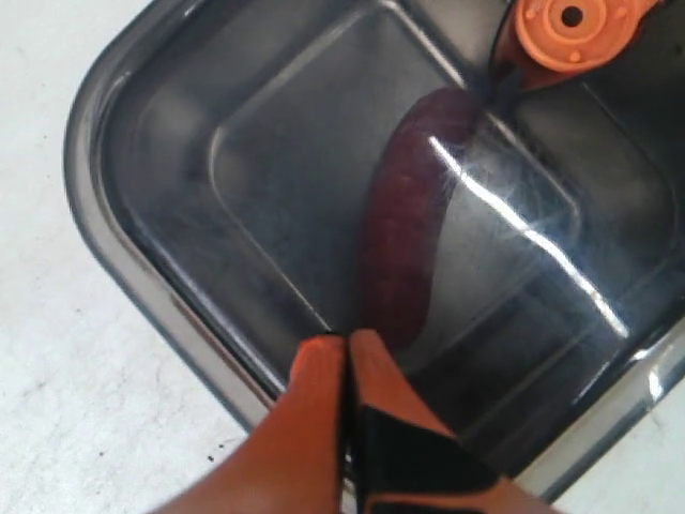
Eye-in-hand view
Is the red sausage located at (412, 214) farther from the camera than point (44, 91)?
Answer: no
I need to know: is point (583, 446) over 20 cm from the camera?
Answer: no
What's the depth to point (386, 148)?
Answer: 18.7 cm
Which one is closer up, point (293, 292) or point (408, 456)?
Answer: point (408, 456)
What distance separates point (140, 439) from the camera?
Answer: 19.8 cm
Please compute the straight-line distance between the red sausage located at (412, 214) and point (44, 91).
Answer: 14.7 cm
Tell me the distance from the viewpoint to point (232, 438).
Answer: 19.7 cm
